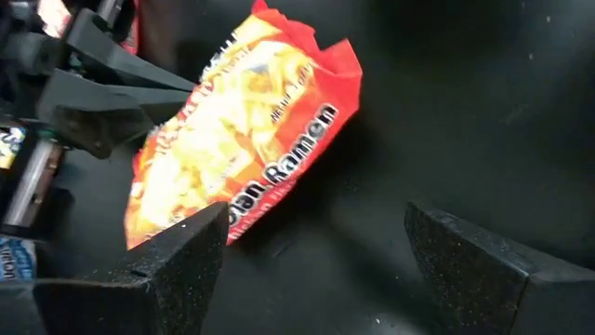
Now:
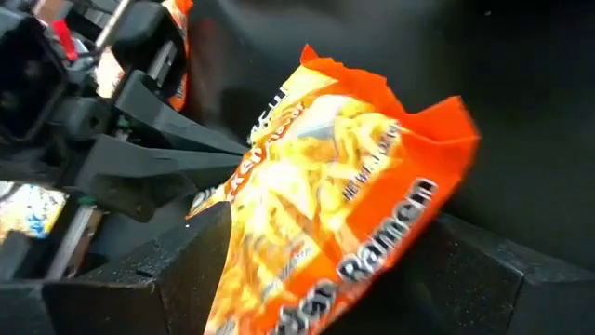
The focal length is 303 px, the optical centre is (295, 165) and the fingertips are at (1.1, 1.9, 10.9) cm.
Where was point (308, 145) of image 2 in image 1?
[248, 79]
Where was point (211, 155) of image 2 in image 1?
[167, 92]
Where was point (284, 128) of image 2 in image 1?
[231, 67]
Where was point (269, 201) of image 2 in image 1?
[214, 124]
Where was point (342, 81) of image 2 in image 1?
[283, 28]
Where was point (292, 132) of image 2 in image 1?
[237, 69]
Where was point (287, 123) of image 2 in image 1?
[234, 62]
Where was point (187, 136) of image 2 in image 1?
[141, 74]
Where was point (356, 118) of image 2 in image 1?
[286, 57]
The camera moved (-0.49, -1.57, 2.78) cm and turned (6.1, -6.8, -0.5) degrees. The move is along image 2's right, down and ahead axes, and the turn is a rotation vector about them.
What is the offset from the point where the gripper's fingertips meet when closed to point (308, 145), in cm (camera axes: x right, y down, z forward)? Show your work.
Match in image 1: (248, 79)
Lens distortion: small
With the camera's turn undone = (248, 79) rotated by (-6.1, 6.8, 0.5) degrees = (286, 113)
Shift in y = 113 - 145 = -32 px
Pixels from centre = 113 - 165 = -52 px
Depth = (focal length * move down - pixels from centre * move ahead) / shift = (303 * (-1.57) - (-52) * 2.78) / (-32) = (-475.71 - (-144.56)) / (-32) = -331.15 / (-32) = 10.3 cm
Right of the camera = (x - centre x) * depth / focal length = (308 - 295) * 10.3 / 303 = 0.4 cm
Down from the camera = (y - centre y) * depth / focal length = (145 - 165) * 10.3 / 303 = -0.7 cm
Offset = (right, down, depth) - fingertips = (0.4, -0.7, 10.3) - (1.1, 1.9, 10.9) = (-0.7, -2.6, -0.6) cm
Between the fingers? no
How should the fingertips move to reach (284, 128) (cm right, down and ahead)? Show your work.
Match in image 1: (231, 67)
Lens distortion: small
With the camera's turn undone = (231, 67) rotated by (-6.1, 6.8, 0.5) degrees = (270, 103)
Shift in y = 103 - 128 = -25 px
Pixels from centre = 103 - 165 = -62 px
Depth = (focal length * move down - pixels from centre * move ahead) / shift = (303 * (-1.57) - (-62) * 2.78) / (-25) = (-475.71 - (-172.36)) / (-25) = -303.35 / (-25) = 12.1 cm
Right of the camera = (x - centre x) * depth / focal length = (284 - 295) * 12.1 / 303 = -0.4 cm
Down from the camera = (y - centre y) * depth / focal length = (128 - 165) * 12.1 / 303 = -1.5 cm
Offset = (right, down, depth) - fingertips = (-0.4, -1.5, 12.1) - (1.1, 1.9, 10.9) = (-1.5, -3.4, 1.2) cm
Between the fingers? no
